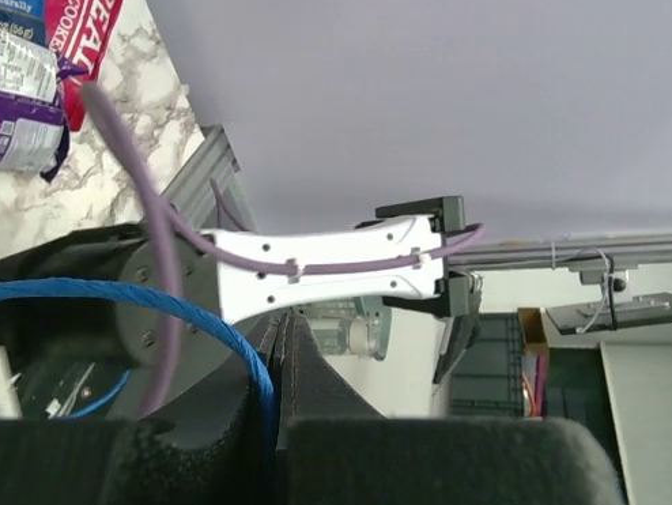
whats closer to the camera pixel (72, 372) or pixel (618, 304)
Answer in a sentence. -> Pixel (72, 372) is closer.
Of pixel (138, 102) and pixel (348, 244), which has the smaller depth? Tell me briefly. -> Looks like pixel (348, 244).
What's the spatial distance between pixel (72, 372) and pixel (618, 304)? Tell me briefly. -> Somewhere around 74.7 centimetres.
